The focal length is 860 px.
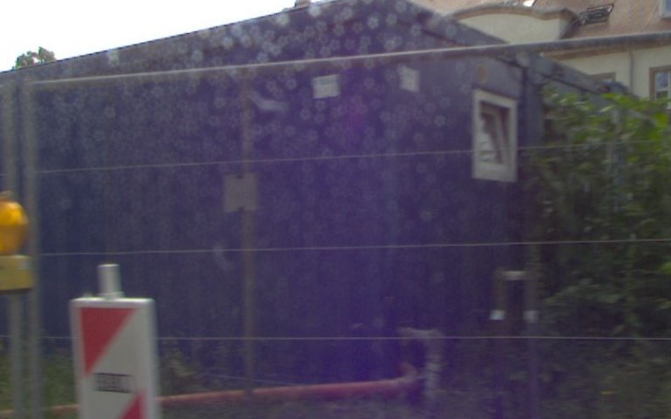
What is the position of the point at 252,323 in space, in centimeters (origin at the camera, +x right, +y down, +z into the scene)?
(-52, 68, 532)

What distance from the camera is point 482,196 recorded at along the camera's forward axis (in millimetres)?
6942

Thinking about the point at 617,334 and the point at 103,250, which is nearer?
the point at 617,334

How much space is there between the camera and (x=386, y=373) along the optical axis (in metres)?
5.62

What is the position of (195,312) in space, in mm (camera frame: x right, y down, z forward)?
(-1131, 801, 6895)

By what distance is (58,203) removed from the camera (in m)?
7.99

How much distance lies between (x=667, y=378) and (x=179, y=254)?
3859 mm

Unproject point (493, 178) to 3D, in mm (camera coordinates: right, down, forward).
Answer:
(1308, -252, 7093)

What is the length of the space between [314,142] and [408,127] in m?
0.69

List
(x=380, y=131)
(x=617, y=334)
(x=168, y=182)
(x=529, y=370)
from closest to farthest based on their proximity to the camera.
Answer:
1. (x=380, y=131)
2. (x=529, y=370)
3. (x=617, y=334)
4. (x=168, y=182)

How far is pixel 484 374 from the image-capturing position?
6.21 meters

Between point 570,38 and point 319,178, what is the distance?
140 inches

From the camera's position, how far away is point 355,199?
5.95 metres

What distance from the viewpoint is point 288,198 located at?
6.33m

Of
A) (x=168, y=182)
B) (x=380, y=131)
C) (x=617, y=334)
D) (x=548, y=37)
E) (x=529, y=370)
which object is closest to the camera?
(x=548, y=37)

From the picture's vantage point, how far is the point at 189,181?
22.8 feet

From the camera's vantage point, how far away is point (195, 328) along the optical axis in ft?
22.5

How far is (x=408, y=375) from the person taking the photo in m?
5.61

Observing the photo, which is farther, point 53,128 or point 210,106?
point 53,128

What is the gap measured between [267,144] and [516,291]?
254cm

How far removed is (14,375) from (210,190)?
210 centimetres

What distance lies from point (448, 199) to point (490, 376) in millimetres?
1313

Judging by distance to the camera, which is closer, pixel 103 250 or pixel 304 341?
pixel 304 341
